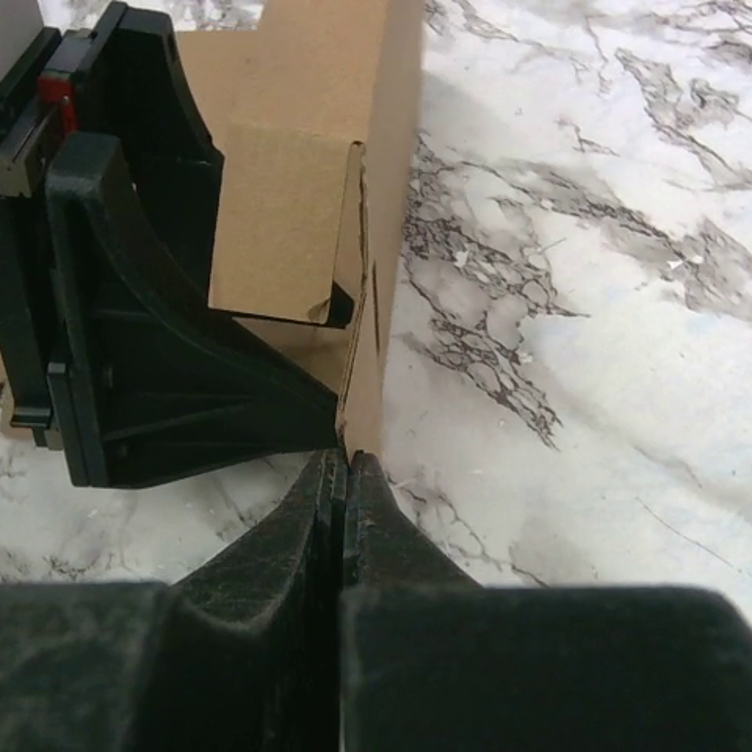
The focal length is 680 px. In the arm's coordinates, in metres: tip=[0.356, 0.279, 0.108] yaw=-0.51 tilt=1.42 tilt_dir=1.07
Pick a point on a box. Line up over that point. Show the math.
Box: at (307, 82)
Spot straight below the gripper: (389, 580)
Error right in the picture ≈ -0.003 m
Error up in the picture ≈ 0.074 m
Picture right, in the arm's axes = (cos(yaw), sin(yaw)) = (cos(-0.51), sin(-0.51)) = (0.873, -0.488)
Picture up, in the arm's axes = (-sin(yaw), cos(yaw)) = (0.488, 0.873)
Move = error right × picture right + error up × picture up = -0.003 × (0.873, -0.488) + 0.074 × (0.488, 0.873) = (0.033, 0.066) m
Goal = tip + move = (0.356, 0.279) + (0.033, 0.066) = (0.389, 0.345) m
Distance to move = √(0.033² + 0.066²) = 0.074 m
Lined up before the move (within 0.02 m)? 0.074 ≥ 0.02, so no
